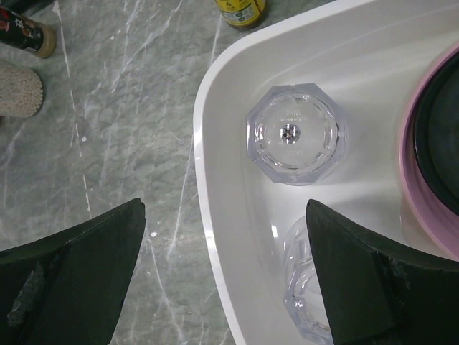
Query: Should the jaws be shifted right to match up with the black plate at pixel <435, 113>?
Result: yep
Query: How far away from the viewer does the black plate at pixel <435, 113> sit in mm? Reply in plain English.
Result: From where the picture was taken, the black plate at pixel <435, 113> is about 202 millimetres away.
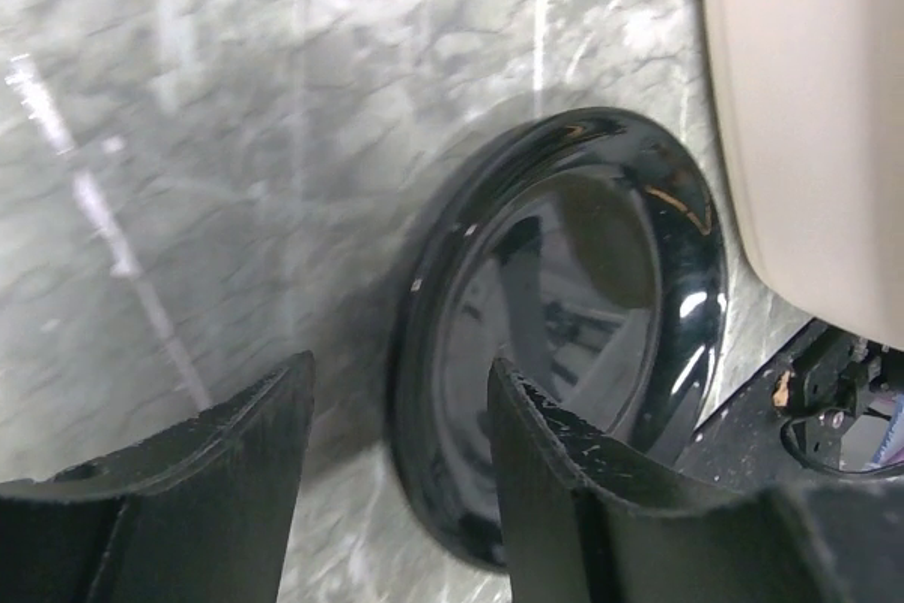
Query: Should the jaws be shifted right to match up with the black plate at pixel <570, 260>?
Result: yep
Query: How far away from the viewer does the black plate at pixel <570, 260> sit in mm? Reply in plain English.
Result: From where the picture was taken, the black plate at pixel <570, 260> is about 189 millimetres away.
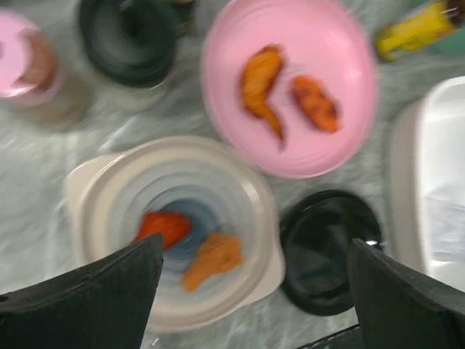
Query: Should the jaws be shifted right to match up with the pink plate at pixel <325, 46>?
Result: yep
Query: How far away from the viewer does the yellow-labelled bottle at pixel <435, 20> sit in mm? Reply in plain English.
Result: From where the picture was taken, the yellow-labelled bottle at pixel <435, 20> is about 318 millimetres away.
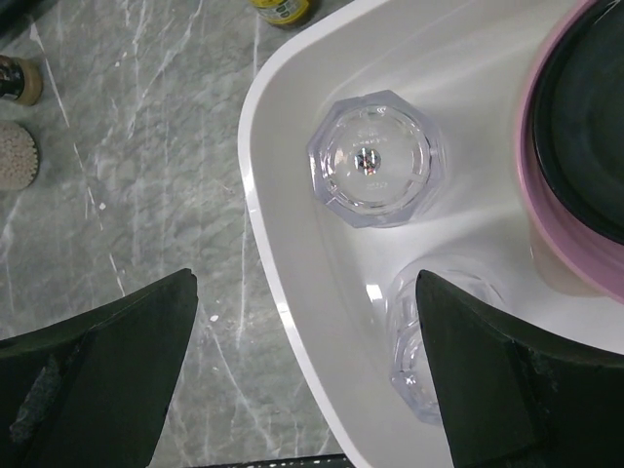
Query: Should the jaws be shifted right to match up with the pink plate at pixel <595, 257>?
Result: yep
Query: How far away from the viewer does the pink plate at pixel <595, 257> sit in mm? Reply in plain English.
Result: From where the picture was taken, the pink plate at pixel <595, 257> is about 210 millimetres away.
